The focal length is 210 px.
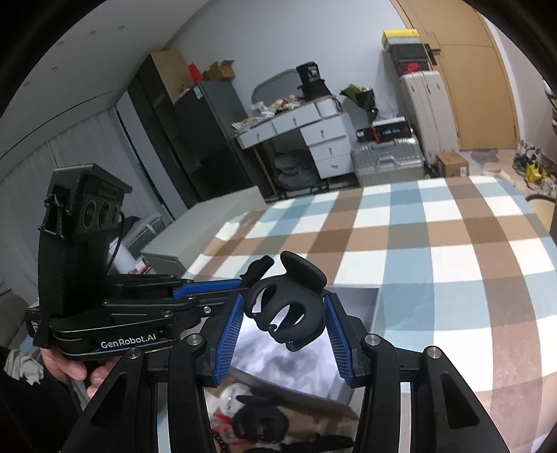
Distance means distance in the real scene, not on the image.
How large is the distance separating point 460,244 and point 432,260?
5.2cm

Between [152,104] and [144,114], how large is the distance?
0.866 ft

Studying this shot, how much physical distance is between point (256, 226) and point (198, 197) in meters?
2.392

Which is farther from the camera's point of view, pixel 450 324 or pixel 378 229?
pixel 378 229

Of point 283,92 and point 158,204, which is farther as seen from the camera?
point 158,204

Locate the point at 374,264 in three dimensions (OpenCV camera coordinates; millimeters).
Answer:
(119, 29, 266)

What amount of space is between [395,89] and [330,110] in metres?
0.704

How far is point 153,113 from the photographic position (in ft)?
6.478

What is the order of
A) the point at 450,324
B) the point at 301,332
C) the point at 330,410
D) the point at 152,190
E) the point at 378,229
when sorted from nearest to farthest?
the point at 301,332, the point at 330,410, the point at 450,324, the point at 378,229, the point at 152,190

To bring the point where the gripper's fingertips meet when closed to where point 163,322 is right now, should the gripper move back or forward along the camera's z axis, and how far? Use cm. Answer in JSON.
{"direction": "back", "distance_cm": 3.2}

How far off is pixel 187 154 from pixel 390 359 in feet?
8.808

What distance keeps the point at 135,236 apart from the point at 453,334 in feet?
6.277

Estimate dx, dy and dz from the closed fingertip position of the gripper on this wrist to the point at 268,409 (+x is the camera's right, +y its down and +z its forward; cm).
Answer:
(-1.4, 10.2, 0.9)

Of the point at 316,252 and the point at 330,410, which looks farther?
the point at 316,252

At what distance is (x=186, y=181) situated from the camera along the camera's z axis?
8.266ft

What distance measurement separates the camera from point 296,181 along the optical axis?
1.925 metres

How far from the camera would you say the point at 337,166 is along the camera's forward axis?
161.4 centimetres

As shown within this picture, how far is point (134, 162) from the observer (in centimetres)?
256.4

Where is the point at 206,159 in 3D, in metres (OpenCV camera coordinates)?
(-0.843, -0.890, 2.089)

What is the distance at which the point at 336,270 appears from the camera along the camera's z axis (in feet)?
0.953

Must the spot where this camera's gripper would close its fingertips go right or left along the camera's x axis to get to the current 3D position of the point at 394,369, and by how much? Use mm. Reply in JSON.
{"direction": "right", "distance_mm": 36}

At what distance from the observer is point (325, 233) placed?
0.379 metres

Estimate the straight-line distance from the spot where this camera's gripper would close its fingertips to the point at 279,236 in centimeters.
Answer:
31.5

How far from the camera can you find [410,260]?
0.242 m

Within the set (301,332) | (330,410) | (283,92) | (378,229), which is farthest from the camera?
(283,92)

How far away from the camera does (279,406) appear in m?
0.159

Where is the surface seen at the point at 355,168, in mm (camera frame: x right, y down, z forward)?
(474, -491, 1324)
